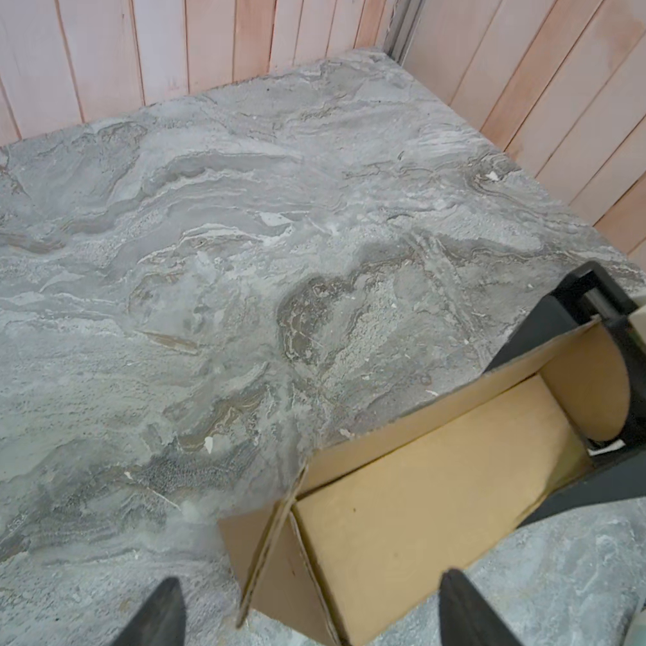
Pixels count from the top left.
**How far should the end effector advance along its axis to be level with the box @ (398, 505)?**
55 mm.

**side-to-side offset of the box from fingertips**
31 mm to the right.

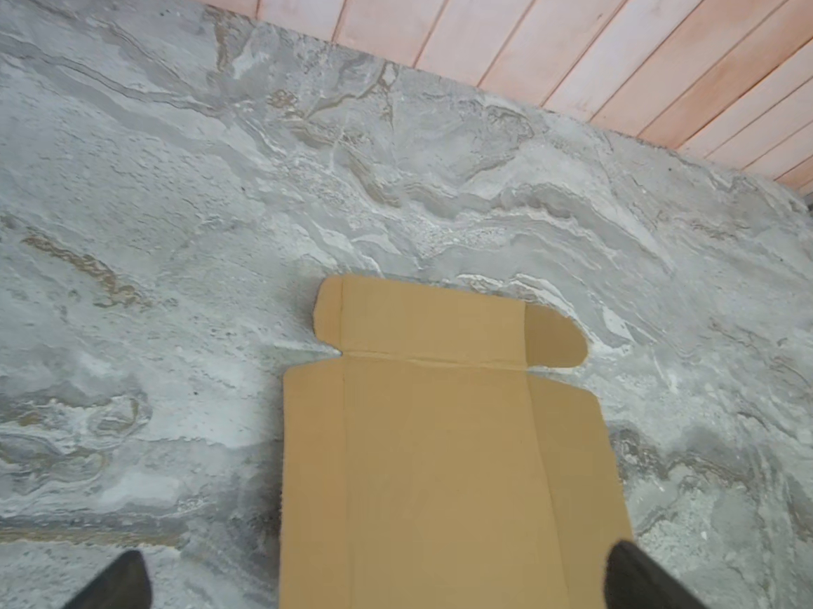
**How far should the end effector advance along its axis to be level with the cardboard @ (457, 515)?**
136 mm.

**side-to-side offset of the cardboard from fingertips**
48 mm to the right.

